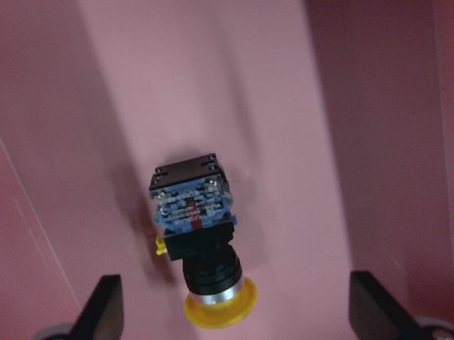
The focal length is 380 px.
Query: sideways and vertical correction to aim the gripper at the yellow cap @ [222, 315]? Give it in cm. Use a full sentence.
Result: The gripper is lined up with the yellow cap @ [222, 315] once it moves 0.4 cm to the left and 2.6 cm down.
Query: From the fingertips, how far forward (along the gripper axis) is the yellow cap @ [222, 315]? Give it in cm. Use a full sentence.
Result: The approach-axis offset between the TCP and the yellow cap @ [222, 315] is 2.0 cm.
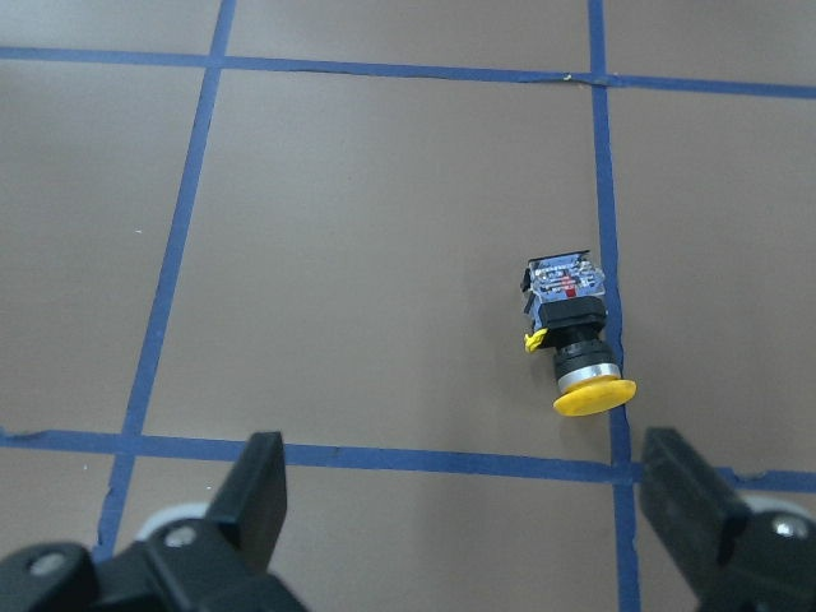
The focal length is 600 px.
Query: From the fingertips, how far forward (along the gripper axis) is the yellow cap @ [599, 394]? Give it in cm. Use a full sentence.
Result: The approach-axis offset between the TCP and the yellow cap @ [599, 394] is 10.8 cm.
